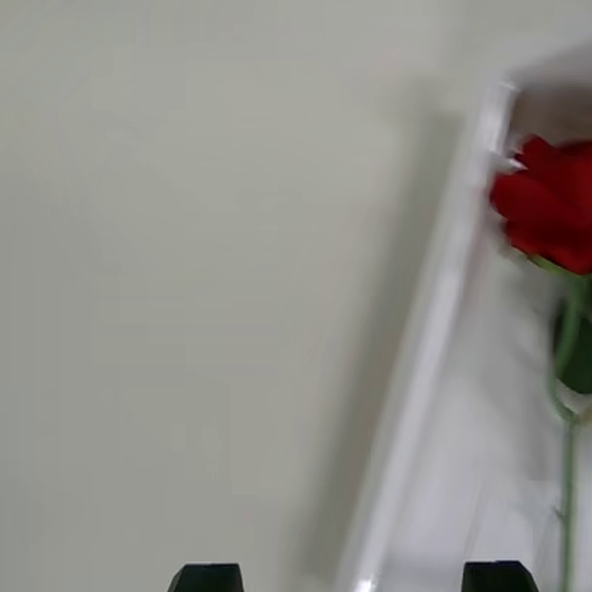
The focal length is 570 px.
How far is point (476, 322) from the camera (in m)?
0.330
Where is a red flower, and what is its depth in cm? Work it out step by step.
Location: (578, 206)
Endpoints: (573, 142), (576, 273)
Size in the image = sqrt((576 - 573)**2 + (273 - 142)**2) = 131 px
True size ~ 6.5 cm
Depth = focal length * true size / size in the image = 570 * 6.5 / 131 = 28.3 cm
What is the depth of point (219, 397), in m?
0.316
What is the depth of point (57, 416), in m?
0.304
